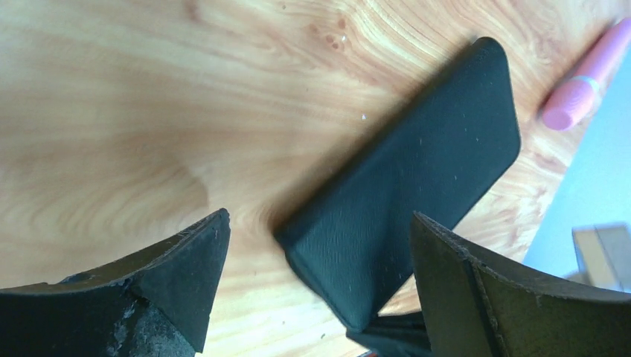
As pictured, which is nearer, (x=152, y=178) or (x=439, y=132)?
(x=152, y=178)

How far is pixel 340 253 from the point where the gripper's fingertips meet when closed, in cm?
6.1

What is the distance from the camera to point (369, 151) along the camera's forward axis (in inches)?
8.15

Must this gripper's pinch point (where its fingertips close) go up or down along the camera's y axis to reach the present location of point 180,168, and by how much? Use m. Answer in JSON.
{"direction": "up", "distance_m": 0.023}

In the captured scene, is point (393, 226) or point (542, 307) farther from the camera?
point (393, 226)

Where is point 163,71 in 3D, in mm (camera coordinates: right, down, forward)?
(-61, -43, 124)

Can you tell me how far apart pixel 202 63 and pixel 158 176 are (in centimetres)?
5.1

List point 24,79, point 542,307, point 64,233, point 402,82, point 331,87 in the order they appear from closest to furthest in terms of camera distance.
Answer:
point 542,307, point 24,79, point 64,233, point 331,87, point 402,82

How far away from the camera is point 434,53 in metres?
0.228

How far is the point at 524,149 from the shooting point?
0.428 m

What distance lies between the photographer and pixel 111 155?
0.124 m

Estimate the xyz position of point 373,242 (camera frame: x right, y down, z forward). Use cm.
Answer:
(3.6, 4.2, 21.9)

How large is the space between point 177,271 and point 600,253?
0.186 m

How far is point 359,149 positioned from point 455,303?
13.1 cm

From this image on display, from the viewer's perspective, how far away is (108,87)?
11.5 cm

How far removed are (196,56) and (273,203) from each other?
8.7 centimetres

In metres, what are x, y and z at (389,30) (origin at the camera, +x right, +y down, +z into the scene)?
(0.041, -0.091, 0.193)

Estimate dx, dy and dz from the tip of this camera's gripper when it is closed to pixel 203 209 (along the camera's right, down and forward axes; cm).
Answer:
(-5.7, -0.4, 0.9)

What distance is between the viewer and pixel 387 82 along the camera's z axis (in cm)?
20.8

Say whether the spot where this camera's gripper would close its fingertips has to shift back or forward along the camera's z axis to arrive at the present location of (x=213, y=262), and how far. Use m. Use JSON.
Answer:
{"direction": "back", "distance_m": 0.024}

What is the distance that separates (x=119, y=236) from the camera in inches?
5.39

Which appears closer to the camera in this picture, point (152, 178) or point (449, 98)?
point (152, 178)

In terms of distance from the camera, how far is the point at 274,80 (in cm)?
15.6

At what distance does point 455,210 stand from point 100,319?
26.7cm

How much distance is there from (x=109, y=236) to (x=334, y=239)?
116mm

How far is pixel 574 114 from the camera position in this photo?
37.7 centimetres

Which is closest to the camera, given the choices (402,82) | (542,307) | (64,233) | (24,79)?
(542,307)
